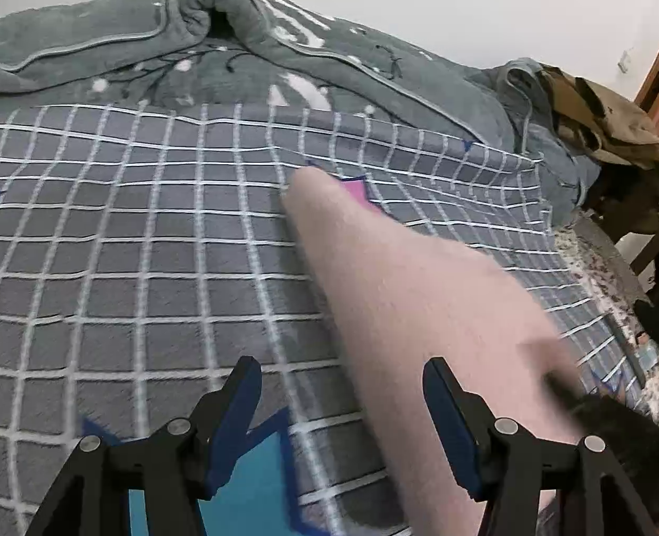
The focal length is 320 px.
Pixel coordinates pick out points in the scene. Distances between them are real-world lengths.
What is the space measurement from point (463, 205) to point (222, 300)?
383mm

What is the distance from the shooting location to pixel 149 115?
0.304 metres

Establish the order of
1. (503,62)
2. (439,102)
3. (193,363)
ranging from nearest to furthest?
(193,363) → (439,102) → (503,62)

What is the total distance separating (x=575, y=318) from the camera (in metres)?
0.343

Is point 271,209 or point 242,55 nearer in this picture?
point 271,209

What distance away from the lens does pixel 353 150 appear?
421 millimetres

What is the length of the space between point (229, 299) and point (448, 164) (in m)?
0.403

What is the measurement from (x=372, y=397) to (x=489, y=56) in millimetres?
1002

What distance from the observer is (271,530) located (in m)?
0.115

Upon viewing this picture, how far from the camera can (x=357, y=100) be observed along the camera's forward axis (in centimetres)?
42.2

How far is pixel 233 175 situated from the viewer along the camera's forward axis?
0.313 meters

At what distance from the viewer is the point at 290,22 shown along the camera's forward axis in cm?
42.4

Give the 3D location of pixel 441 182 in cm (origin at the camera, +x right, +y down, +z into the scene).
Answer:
(17.7, -13.8, 48.3)

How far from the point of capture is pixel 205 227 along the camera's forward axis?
253 mm

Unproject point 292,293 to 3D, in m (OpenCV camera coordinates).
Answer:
(-0.027, 0.019, 0.235)

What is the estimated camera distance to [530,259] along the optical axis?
1.428ft

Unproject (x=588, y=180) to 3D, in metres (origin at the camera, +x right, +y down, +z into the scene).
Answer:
(0.625, -0.221, 0.580)

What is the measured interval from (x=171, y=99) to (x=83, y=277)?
0.845 ft

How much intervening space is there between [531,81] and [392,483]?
0.714 meters

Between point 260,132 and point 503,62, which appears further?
point 503,62

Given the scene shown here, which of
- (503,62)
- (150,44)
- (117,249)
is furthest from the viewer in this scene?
(503,62)

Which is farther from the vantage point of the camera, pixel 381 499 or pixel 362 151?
pixel 362 151

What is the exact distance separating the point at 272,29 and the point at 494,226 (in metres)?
0.428
